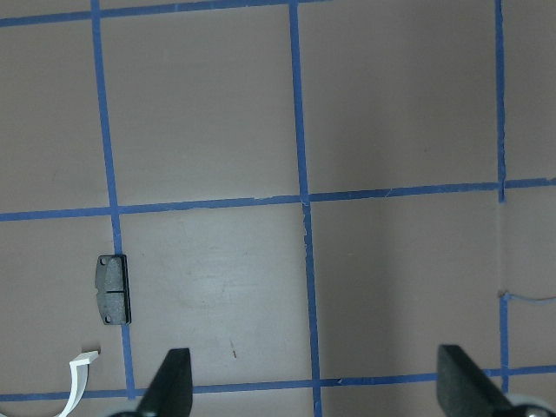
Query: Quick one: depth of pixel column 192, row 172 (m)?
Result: It's 0.511 m away.
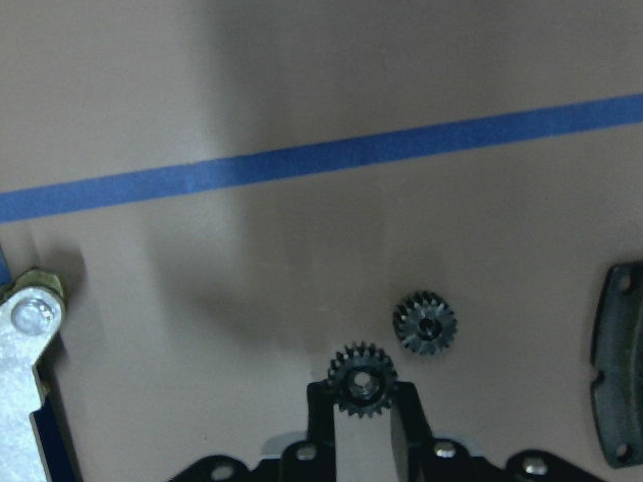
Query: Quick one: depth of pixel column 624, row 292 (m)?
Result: It's 0.188 m away.
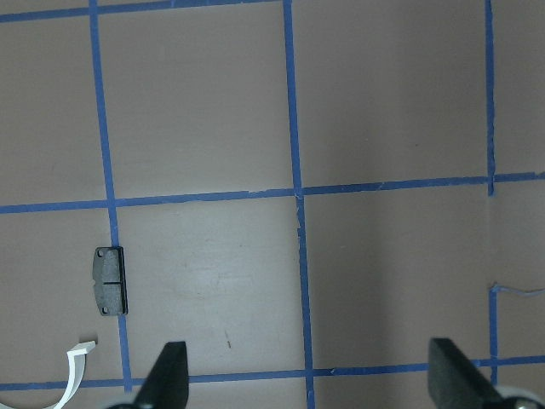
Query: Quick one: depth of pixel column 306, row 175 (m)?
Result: It's 0.508 m away.
